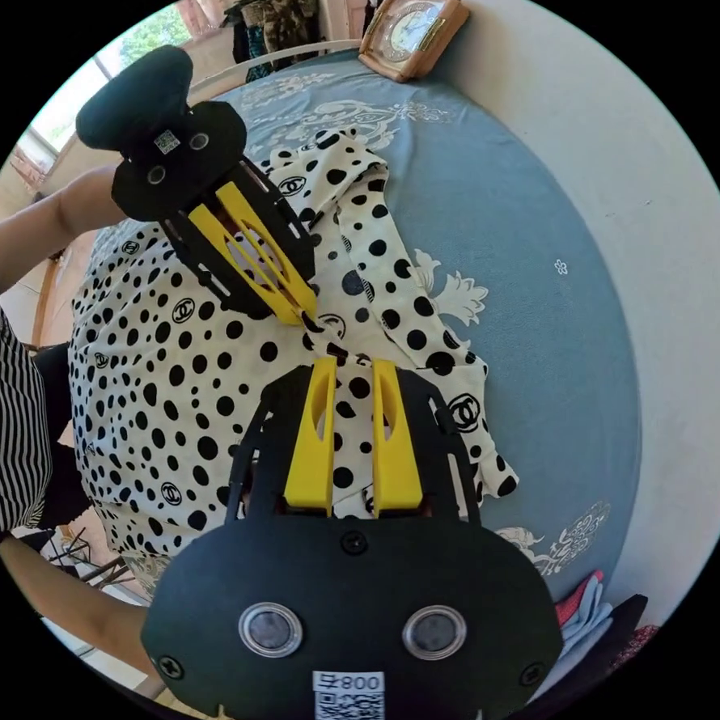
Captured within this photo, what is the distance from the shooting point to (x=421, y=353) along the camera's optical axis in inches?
8.53

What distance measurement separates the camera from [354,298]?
8.94 inches

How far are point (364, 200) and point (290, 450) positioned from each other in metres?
0.285

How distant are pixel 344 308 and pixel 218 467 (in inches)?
8.86

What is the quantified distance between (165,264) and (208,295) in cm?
11.3

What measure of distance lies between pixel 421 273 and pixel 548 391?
0.200m

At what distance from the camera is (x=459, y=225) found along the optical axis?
23.5 cm

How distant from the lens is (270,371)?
22.4 cm

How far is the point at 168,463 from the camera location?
20.8 cm

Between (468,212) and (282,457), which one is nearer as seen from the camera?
(282,457)

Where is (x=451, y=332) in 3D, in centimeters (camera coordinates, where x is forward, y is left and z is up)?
(22.2, -9.4, 2.9)

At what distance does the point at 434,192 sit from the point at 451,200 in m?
0.024

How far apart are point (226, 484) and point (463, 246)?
0.379m

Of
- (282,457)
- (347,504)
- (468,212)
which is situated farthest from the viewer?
(468,212)

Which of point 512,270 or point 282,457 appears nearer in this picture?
point 282,457

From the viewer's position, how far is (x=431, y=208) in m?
0.240

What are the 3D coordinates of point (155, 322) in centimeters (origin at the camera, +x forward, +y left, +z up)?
(23.6, 28.4, 5.5)

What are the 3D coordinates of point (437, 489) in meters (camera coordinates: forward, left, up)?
(0.061, -0.024, -0.040)

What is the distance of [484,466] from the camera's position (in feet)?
0.589

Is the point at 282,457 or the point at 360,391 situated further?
the point at 360,391

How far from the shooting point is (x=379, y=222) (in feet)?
0.759

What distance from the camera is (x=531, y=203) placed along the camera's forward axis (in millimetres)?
235

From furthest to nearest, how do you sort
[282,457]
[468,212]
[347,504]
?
[468,212] → [347,504] → [282,457]
